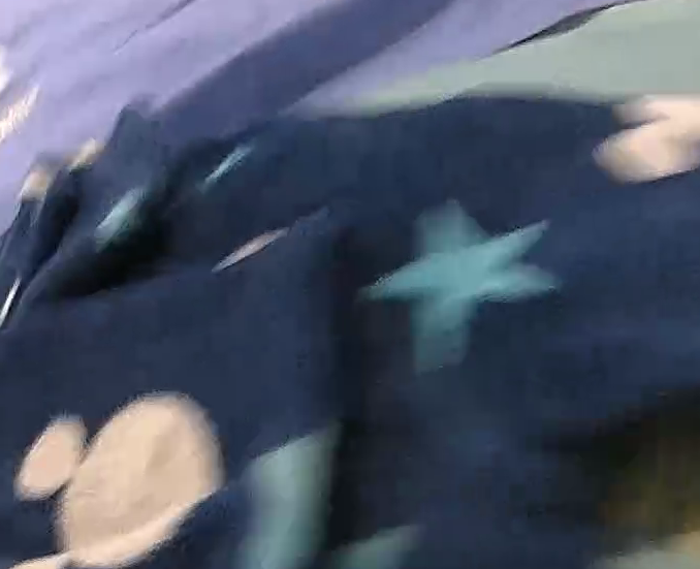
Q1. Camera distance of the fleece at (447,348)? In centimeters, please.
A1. Approximately 16.1 centimeters.

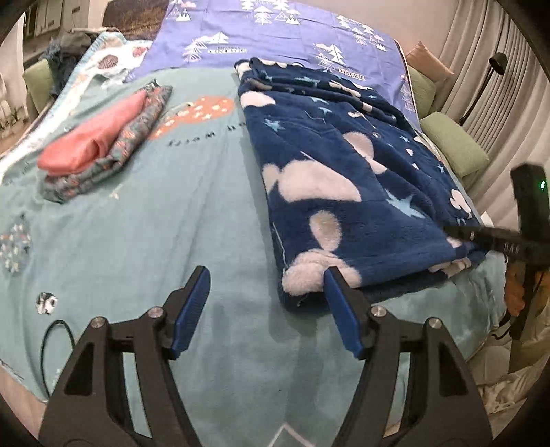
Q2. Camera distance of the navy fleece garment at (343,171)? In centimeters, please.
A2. Approximately 18.1 centimeters.

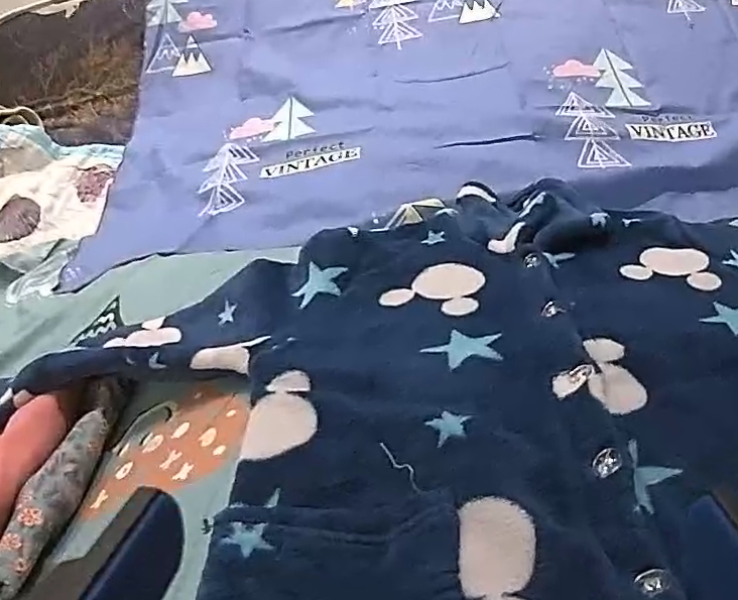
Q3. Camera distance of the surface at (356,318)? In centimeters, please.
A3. Approximately 46.6 centimeters.

